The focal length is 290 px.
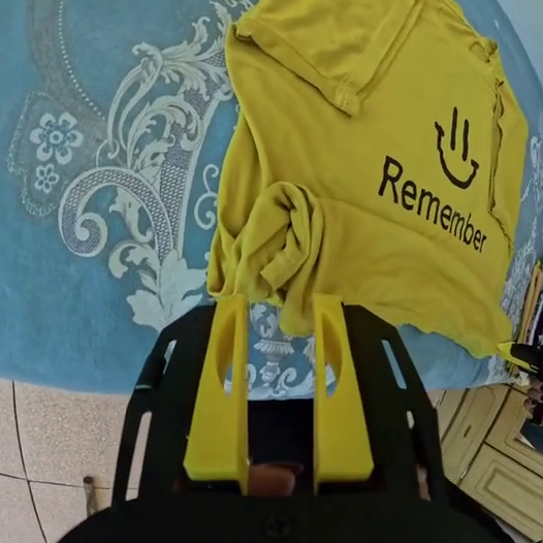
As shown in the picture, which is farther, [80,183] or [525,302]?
[525,302]

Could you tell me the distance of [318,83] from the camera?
23.6 cm

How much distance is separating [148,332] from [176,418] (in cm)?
16.5

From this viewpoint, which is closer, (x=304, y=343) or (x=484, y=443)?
(x=304, y=343)

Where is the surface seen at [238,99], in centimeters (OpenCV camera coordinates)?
(-2.5, -13.5, 20.6)

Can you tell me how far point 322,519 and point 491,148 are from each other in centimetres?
61.1

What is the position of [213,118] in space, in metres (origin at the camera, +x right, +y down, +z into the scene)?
(-0.046, -0.123, 0.213)

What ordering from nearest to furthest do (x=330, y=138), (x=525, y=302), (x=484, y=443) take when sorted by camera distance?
1. (x=330, y=138)
2. (x=525, y=302)
3. (x=484, y=443)

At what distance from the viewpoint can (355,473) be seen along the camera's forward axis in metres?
0.055

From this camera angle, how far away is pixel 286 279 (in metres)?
0.221

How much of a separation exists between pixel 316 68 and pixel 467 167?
0.993 feet

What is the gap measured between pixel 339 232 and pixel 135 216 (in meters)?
0.181

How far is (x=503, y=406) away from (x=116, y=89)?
204.7cm

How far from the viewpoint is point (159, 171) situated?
0.665ft

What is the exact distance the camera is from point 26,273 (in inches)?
6.53

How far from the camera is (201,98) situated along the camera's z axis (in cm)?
20.7

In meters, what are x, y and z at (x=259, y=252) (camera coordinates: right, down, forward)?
(-0.009, -0.014, 0.214)

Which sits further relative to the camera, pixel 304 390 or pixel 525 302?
pixel 525 302

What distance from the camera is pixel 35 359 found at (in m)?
0.175

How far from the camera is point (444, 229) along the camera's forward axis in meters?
0.370

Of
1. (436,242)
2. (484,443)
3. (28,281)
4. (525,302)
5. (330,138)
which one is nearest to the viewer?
(28,281)

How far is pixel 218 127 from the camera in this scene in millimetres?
216

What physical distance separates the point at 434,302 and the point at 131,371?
377mm
